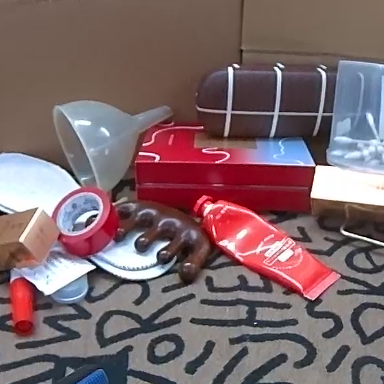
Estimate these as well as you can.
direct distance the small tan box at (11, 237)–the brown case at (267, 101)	23.0 centimetres
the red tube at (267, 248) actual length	11.5 centimetres
